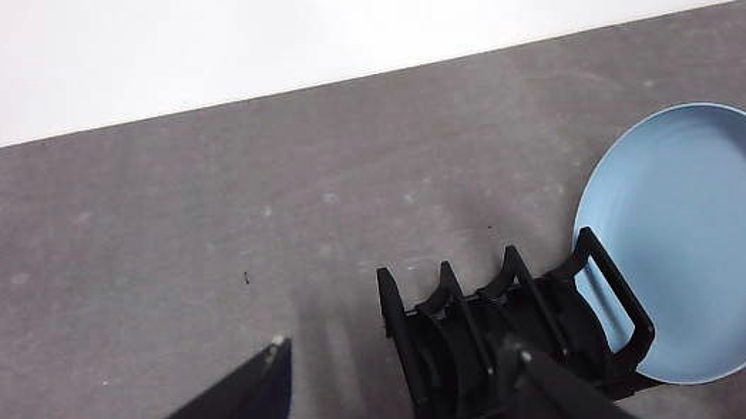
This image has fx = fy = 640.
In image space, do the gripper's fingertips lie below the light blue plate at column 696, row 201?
Yes.
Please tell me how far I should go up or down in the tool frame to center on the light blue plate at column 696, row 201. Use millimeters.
82 mm down.
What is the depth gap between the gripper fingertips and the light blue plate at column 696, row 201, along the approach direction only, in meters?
Approximately 0.362 m.
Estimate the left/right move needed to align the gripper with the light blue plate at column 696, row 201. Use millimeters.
225 mm to the right.
